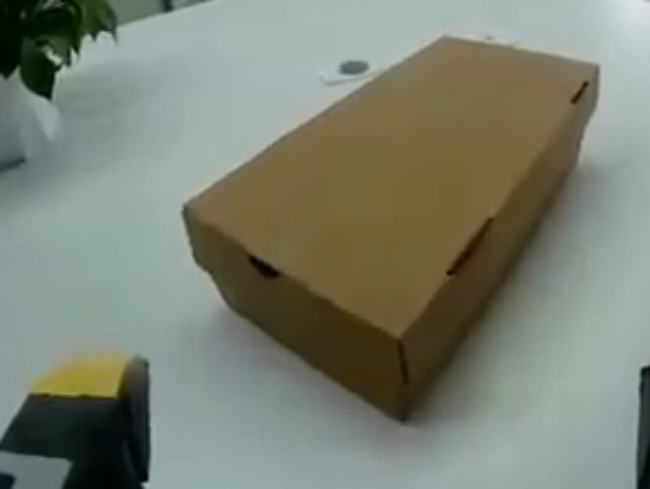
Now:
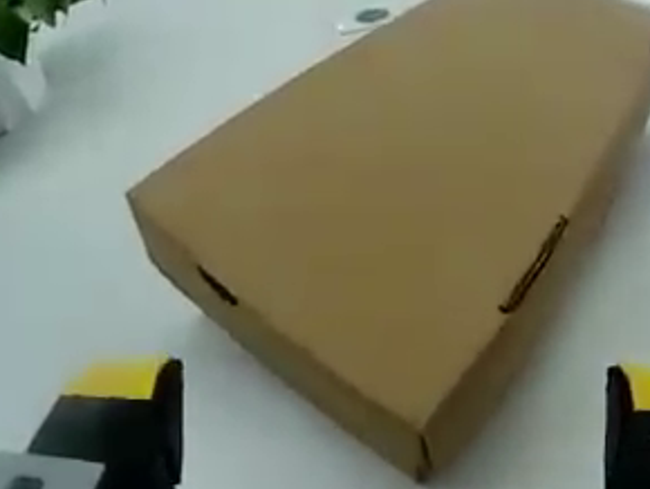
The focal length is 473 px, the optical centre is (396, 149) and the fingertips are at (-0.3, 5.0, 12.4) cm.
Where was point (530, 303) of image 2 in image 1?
[468, 271]
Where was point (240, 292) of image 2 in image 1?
[283, 266]
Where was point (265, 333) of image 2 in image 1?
[294, 296]
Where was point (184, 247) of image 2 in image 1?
[238, 241]
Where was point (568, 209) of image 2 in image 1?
[494, 212]
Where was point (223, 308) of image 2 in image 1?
[257, 287]
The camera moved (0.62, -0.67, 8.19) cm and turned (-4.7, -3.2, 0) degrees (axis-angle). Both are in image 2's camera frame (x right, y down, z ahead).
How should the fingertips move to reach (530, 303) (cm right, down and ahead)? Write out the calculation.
Match in image 1: (468, 271)
Lens distortion: large, but it mostly cancels out here
With the camera's turn undone = (468, 271) rotated by (4.7, 3.2, 0) degrees = (494, 231)
Shift in y = 231 - 303 = -72 px
Pixels from centre = 231 - 149 = 82 px
Depth = (focal length * move down - pixels from centre * move ahead) / shift = (473 * (-0.67) - 82 * 8.19) / (-72) = (-316.91 - 671.58) / (-72) = -988.49 / (-72) = 13.7 cm
Right of the camera ≈ 4.1 cm
Down from the camera ≈ 4.8 cm
Offset = (right, down, depth) - fingertips = (4.1, 4.8, 13.7) - (-0.3, 5.0, 12.4) = (4.4, -0.2, 1.3) cm
If I closed now, would that point be between the fingertips? maybe
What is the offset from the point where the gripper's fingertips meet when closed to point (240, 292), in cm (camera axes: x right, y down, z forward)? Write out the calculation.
Match in image 1: (283, 266)
Lens distortion: large, but it mostly cancels out here
With the camera's turn undone = (283, 266) rotated by (4.7, 3.2, 0) degrees = (312, 224)
Shift in x = 312 - 240 = 72 px
Pixels from centre = 312 - 396 = -84 px
Depth = (focal length * move right - pixels from centre * move ahead) / shift = (473 * 0.62 - (-84) * 8.19) / 72 = (293.26 - (-687.96)) / 72 = 981.22 / 72 = 13.6 cm
Right of the camera ≈ -4.8 cm
Down from the camera ≈ 4.4 cm
Offset = (right, down, depth) - fingertips = (-4.8, 4.4, 13.6) - (-0.3, 5.0, 12.4) = (-4.5, -0.6, 1.2) cm
If I closed now, would that point be between the fingertips? maybe
